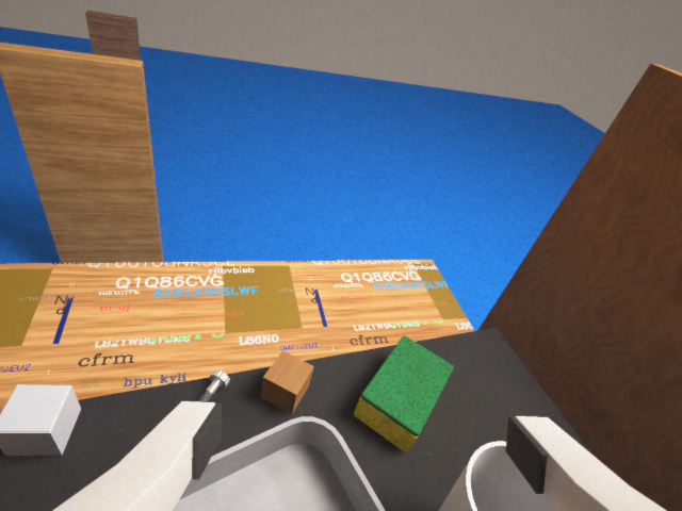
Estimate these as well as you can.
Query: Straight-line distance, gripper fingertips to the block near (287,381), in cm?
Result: ~28.3 cm
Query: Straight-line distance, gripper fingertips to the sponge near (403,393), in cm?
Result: ~29.8 cm
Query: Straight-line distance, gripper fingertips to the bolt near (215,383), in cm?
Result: ~31.4 cm
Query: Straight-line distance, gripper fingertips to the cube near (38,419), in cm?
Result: ~31.8 cm
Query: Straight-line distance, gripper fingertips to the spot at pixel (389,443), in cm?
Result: ~31.3 cm
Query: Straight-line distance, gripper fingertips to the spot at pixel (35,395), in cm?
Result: ~33.2 cm
